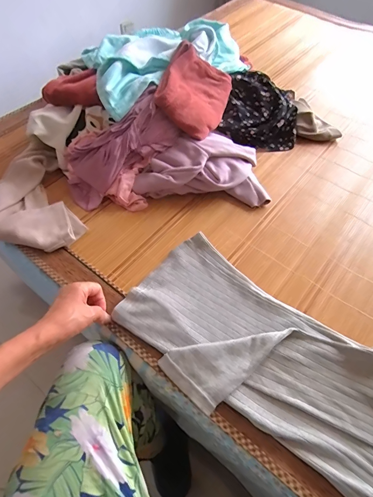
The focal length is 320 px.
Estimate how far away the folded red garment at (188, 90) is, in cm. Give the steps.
Edges: (164, 72), (222, 119)
Actual size ~ 17.9 cm
Size in pixels = sqrt((222 - 164)**2 + (119 - 72)**2) = 75 px
Depth = focal length * actual size / size in pixels = 320 * 17.9 / 75 = 76.4 cm
